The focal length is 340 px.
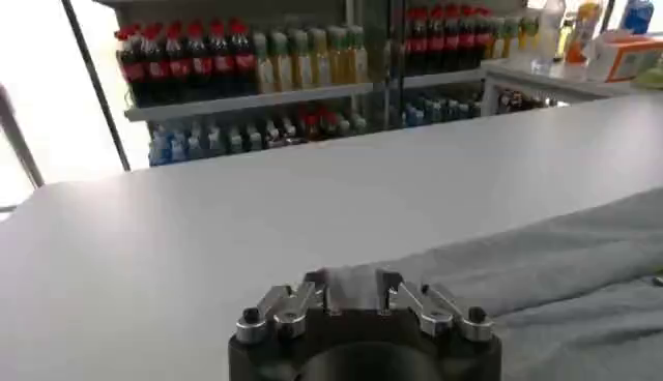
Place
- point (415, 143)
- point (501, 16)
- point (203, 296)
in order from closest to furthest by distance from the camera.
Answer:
point (203, 296)
point (415, 143)
point (501, 16)

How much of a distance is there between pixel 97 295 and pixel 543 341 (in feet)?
1.14

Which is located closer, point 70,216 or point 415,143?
point 70,216

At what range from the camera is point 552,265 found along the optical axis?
0.960 ft

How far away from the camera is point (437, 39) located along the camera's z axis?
135.3 centimetres

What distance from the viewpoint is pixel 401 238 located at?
0.34 m

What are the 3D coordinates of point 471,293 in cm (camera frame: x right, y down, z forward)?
(11.0, 7.8, 26.9)

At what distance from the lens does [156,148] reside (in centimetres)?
126.7

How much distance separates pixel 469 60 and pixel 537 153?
1.10 metres

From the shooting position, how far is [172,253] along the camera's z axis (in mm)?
335

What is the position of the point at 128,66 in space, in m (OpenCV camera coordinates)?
(-0.660, -0.415, 1.100)

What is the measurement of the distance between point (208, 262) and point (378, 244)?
162 mm

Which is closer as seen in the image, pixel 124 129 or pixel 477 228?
pixel 477 228

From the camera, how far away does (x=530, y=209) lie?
373mm

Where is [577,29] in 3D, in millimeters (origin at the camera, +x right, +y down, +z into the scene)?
(796, -538, 1102)

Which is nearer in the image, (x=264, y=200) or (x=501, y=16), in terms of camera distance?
(x=264, y=200)

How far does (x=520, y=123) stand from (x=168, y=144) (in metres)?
1.19

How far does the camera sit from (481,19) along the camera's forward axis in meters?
1.37

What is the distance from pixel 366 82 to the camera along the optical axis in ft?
4.37

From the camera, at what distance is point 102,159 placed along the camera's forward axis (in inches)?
70.62

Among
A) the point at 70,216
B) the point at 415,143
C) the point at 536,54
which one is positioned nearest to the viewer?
the point at 70,216

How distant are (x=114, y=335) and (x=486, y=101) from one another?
1.39 metres

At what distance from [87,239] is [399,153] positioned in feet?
1.36
